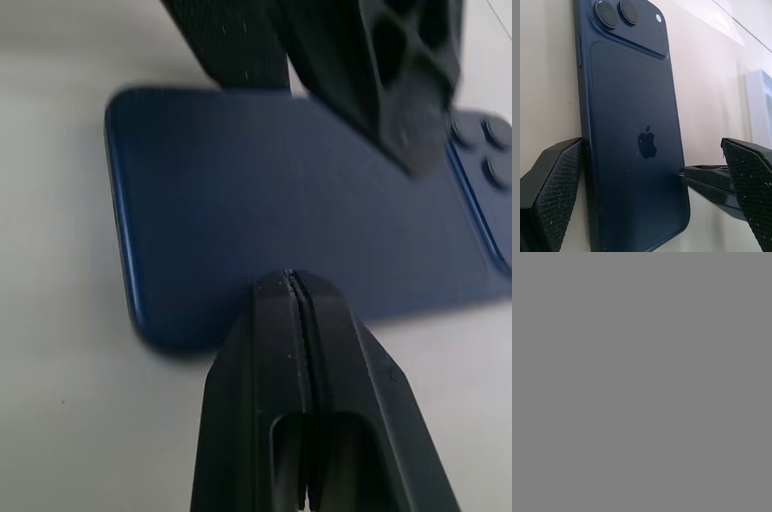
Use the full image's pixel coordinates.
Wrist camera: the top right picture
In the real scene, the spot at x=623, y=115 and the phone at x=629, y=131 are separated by 10mm, point to point.
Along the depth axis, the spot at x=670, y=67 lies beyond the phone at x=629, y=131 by 43mm.
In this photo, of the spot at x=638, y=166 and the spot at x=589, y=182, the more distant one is the spot at x=638, y=166.
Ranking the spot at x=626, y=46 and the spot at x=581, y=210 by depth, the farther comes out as the spot at x=626, y=46.
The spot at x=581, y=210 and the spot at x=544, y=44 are 83mm apart.
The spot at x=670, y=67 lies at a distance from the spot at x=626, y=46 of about 44mm.
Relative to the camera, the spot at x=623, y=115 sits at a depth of 109mm.
